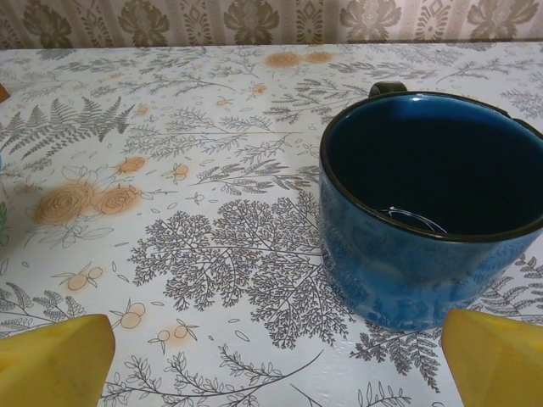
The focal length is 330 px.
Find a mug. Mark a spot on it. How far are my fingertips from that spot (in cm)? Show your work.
Where the fingertips would meet: pixel (278, 329), depth ≈ 9.3 cm
Mug: pixel (424, 213), depth ≈ 19.9 cm
Forward = object depth - fingertip depth = 19.9 - 9.3 = 10.6 cm
Right of the fingertips ≈ 9.0 cm
Down from the fingertips ≈ -3.0 cm
Total distance = √(forward² + right² + down²) = √(10.6² + 9.0² + (-3.0)²) = 14.2 cm
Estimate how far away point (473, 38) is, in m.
0.39
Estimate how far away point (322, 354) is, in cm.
16.3
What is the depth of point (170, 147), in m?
0.28
